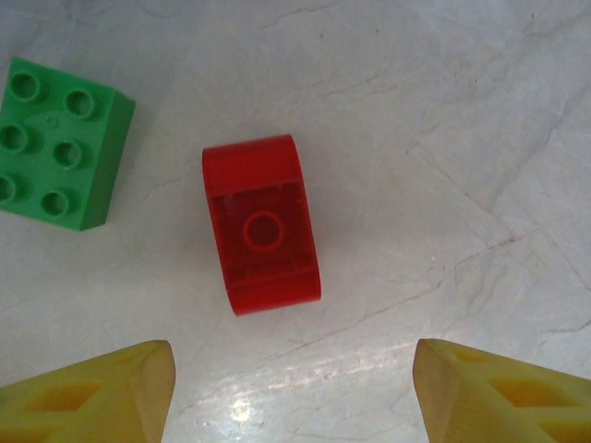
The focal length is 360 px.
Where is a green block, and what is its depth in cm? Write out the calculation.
Pixel: (65, 124)
Edge pixels: (38, 219), (75, 77)
Size in the image = √((75 - 38)² + (219 - 77)²) = 147 px
Physical size ≈ 4.7 cm
Distance = focal length · physical size / size in the image = 360 · 4.7 / 147 = 11.5 cm
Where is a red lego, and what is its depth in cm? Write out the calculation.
Pixel: (253, 180)
Edge pixels: (245, 142), (277, 307)
Size in the image = √((277 - 245)² + (307 - 142)²) = 168 px
Physical size ≈ 5.8 cm
Distance = focal length · physical size / size in the image = 360 · 5.8 / 168 = 12.4 cm
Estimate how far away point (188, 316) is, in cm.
14.3
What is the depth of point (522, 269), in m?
0.152
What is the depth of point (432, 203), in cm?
14.6
